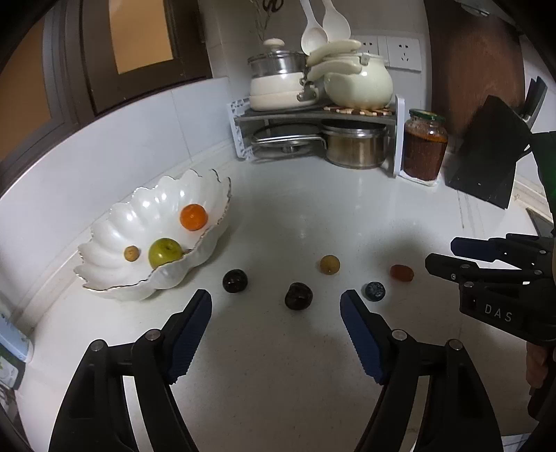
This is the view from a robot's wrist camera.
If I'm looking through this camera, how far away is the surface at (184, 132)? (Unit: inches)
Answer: Approximately 17.4 inches
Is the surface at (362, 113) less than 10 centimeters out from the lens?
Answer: No
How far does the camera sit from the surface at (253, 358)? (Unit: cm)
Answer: Approximately 17.7 centimeters
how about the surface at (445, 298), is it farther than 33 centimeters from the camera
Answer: No
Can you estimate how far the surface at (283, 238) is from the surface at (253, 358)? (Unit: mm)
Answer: Approximately 169 millimeters
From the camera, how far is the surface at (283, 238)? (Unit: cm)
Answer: Approximately 30.0 centimeters
